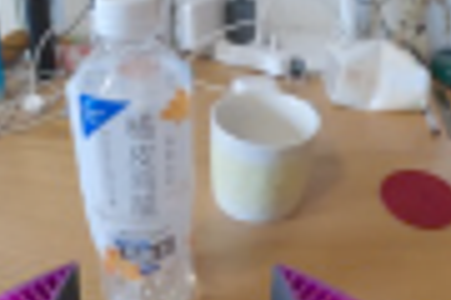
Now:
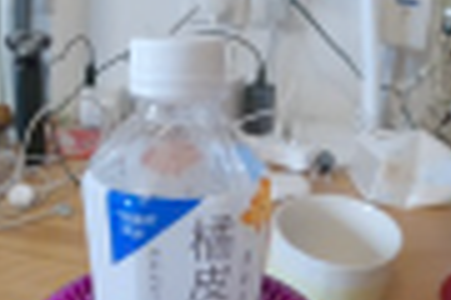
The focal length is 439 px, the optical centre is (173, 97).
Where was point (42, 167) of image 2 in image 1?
[51, 80]
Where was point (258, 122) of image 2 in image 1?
[239, 32]
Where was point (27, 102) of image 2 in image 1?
[36, 27]
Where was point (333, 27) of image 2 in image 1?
out of view
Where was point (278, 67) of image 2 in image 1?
out of view
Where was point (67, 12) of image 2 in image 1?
out of view
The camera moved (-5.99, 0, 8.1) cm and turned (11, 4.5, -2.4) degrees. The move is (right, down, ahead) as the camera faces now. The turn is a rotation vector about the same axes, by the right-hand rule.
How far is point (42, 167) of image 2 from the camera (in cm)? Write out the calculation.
In image 1: (51, 80)
Lens distortion: too large to triangulate
Depth by eye ≈ 49.3 cm
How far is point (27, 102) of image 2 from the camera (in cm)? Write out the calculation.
In image 1: (36, 27)
Lens distortion: too large to triangulate
Depth by eye ≈ 48.4 cm
